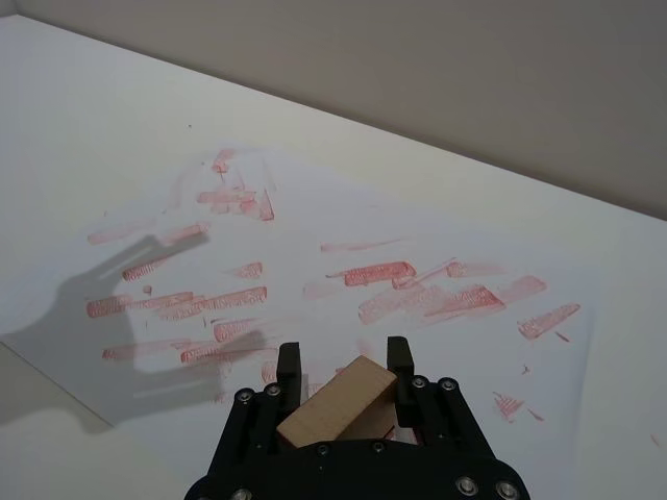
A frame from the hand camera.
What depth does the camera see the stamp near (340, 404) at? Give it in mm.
About 142 millimeters.
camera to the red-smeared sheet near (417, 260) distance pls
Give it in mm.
Close to 252 millimeters.
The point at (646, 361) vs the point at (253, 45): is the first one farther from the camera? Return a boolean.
false
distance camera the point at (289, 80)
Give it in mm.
About 395 millimeters.
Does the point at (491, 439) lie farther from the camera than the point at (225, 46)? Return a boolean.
false
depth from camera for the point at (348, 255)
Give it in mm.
Approximately 255 millimeters.
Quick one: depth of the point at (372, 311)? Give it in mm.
Around 226 millimeters.
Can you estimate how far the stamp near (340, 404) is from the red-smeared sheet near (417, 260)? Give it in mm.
Estimated: 129 millimeters.
